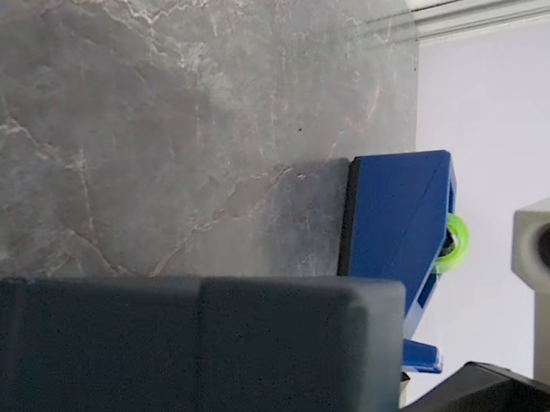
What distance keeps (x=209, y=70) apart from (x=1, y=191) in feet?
0.398

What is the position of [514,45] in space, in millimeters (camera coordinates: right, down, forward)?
(277, -178, 745)

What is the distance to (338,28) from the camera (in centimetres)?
39.0

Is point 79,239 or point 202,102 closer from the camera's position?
point 79,239

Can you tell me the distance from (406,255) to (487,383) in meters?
0.159

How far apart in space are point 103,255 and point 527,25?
716 mm

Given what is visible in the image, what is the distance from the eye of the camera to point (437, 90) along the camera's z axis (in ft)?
2.490

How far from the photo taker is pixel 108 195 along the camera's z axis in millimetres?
155

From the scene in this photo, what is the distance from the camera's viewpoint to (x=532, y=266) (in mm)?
234

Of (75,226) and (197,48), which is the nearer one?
(75,226)

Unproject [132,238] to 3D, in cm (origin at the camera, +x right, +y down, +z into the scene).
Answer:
(-4.9, 1.0, 16.5)

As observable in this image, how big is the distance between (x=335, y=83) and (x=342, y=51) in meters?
0.027

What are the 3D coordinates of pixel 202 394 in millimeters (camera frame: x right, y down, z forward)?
(-14, 33, 90)

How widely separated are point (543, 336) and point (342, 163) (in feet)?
0.628

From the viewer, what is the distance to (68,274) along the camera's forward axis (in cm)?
13.6

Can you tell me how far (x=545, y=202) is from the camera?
23.4cm

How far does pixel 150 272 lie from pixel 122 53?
71 mm

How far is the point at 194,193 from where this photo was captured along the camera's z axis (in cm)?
20.5

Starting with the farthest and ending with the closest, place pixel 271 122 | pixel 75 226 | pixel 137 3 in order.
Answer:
pixel 271 122
pixel 137 3
pixel 75 226

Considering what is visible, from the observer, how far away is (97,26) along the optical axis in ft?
0.500

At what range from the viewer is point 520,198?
729mm

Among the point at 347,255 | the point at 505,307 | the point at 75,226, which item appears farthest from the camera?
the point at 505,307

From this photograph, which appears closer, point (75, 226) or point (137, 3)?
point (75, 226)
